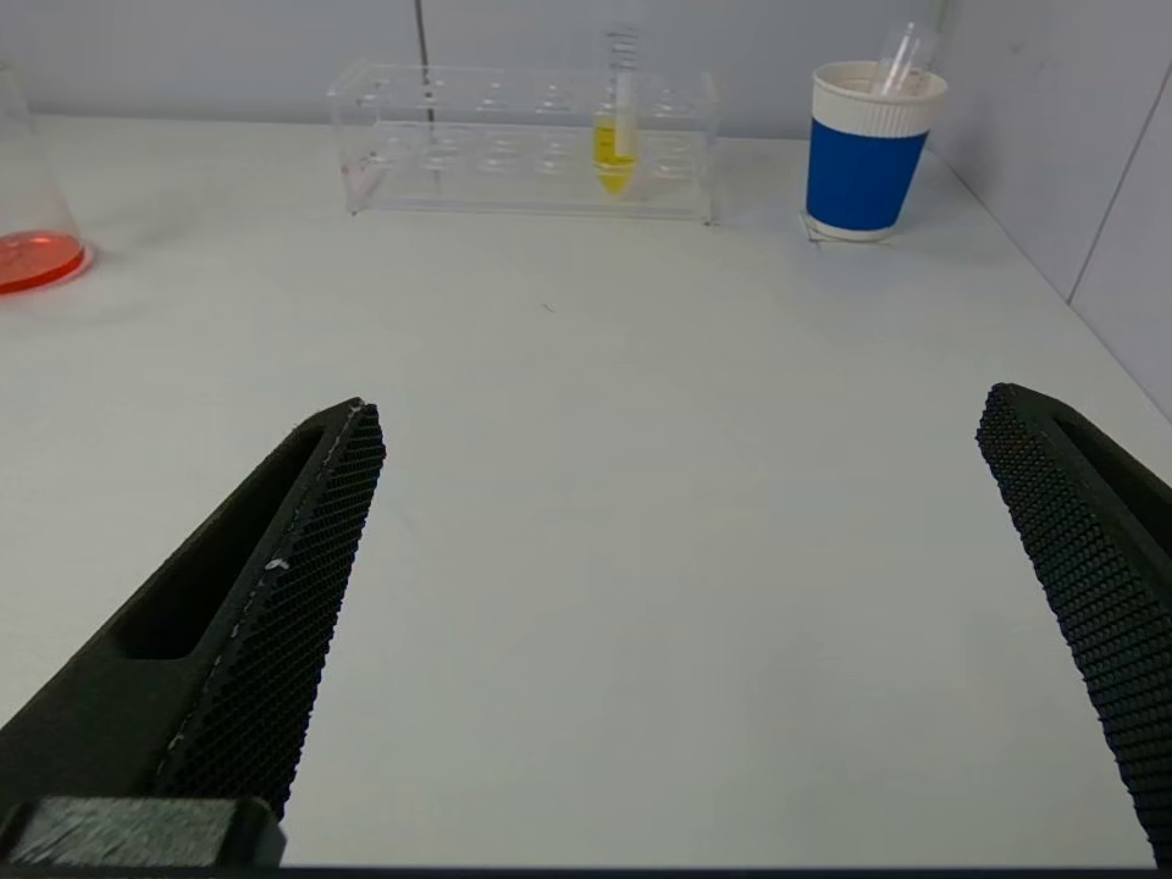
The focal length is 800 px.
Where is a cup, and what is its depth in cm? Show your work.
Pixel: (872, 126)
Edge pixels: (868, 240), (882, 62)
Span in the image = √((882 − 868)² + (240 − 62)²) = 179 px
Physical span ≈ 11.0 cm
Depth = focal length × physical span ÷ span in the image = 800 × 11.0 ÷ 179 = 49.2 cm
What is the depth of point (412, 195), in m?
0.525
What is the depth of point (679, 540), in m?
0.298
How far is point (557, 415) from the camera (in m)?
0.353
